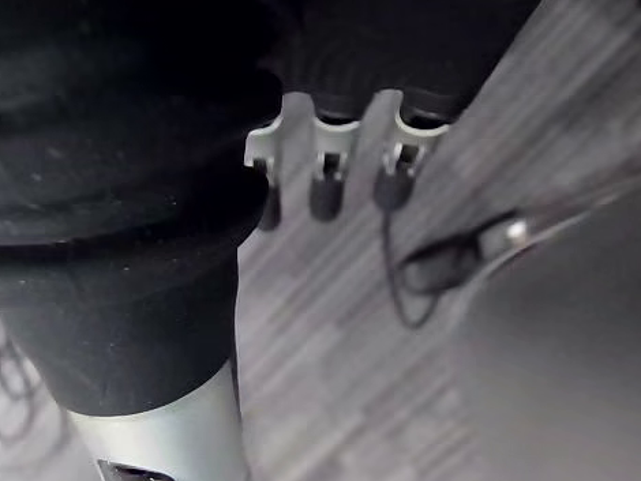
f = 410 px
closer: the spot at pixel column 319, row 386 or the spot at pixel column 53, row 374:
The spot at pixel column 53, row 374
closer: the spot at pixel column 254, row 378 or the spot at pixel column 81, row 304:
The spot at pixel column 81, row 304
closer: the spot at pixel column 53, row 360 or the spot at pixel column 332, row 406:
The spot at pixel column 53, row 360
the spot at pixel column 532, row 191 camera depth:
52.1 centimetres
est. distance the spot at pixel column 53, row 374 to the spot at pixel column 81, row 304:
3.7 centimetres
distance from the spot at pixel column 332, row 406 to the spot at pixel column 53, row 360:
53.1 centimetres
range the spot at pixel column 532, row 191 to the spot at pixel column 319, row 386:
37.8 centimetres
